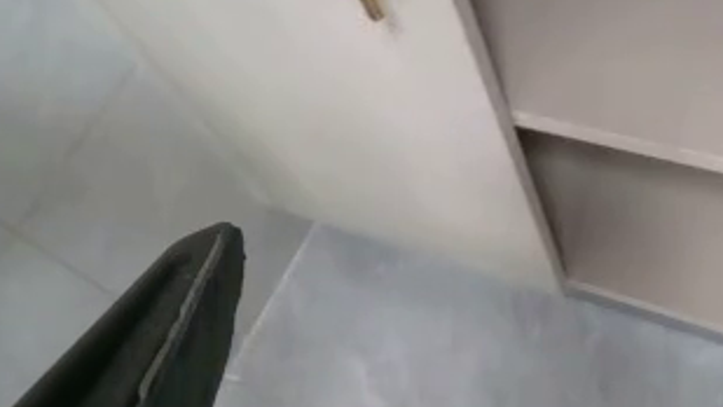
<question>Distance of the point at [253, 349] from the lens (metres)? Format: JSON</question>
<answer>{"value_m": 1.108}</answer>
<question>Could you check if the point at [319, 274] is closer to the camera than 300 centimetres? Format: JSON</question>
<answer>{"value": true}</answer>
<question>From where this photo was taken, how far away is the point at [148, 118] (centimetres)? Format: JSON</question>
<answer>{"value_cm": 89.5}</answer>
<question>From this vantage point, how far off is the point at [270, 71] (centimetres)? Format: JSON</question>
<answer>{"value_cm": 71.6}</answer>
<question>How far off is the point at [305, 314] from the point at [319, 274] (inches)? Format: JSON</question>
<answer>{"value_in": 2.5}</answer>
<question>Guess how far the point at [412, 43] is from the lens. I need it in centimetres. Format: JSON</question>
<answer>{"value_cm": 55.9}</answer>
